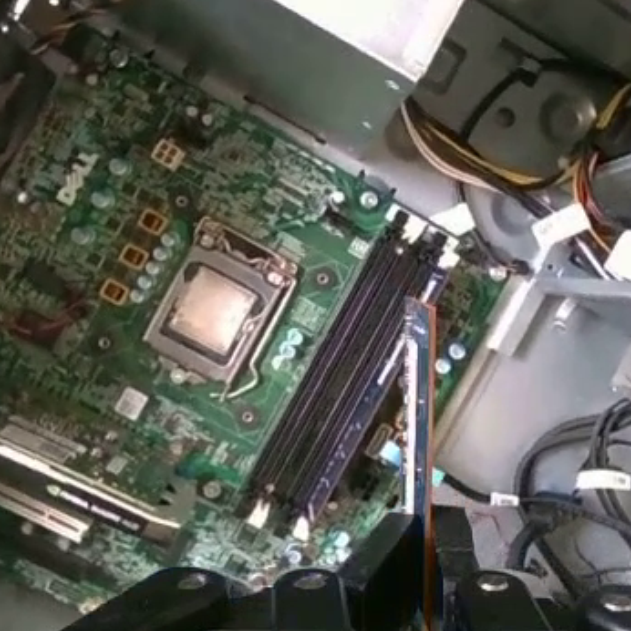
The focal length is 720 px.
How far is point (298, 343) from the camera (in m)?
0.34
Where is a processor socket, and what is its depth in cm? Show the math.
Pixel: (232, 287)
Edge pixels: (189, 368), (252, 243)
Size in pixels = sqrt((252 - 189)^2 + (368 - 243)^2) = 140 px
Physical size: about 6.6 cm
Depth = focal length * physical size / size in pixels = 720 * 6.6 / 140 = 33.9 cm
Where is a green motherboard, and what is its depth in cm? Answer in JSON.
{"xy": [126, 321], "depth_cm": 33.7}
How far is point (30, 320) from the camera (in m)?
0.33
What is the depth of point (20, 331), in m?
0.33
